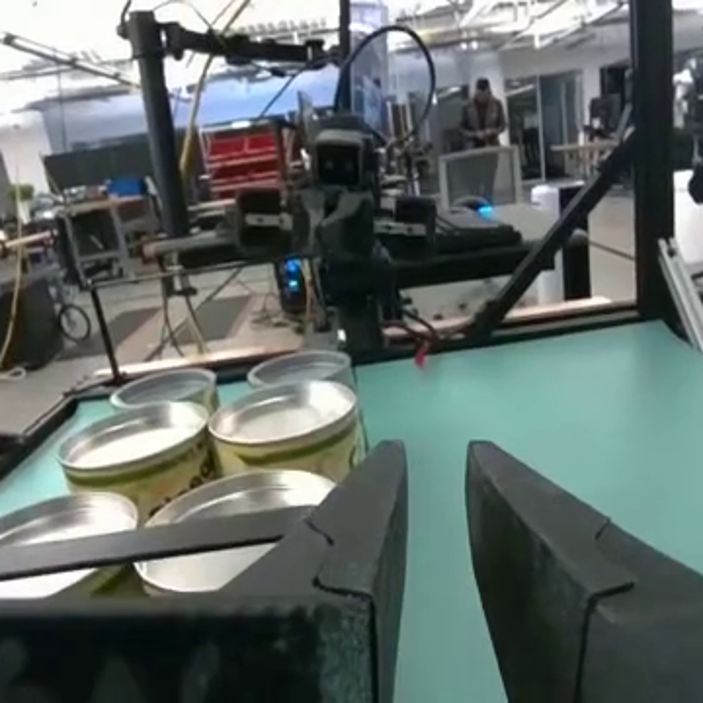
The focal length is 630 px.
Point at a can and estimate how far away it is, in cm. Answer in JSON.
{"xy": [288, 428], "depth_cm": 26.1}
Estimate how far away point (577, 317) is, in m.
0.80
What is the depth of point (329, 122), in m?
0.62
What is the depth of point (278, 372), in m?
0.40
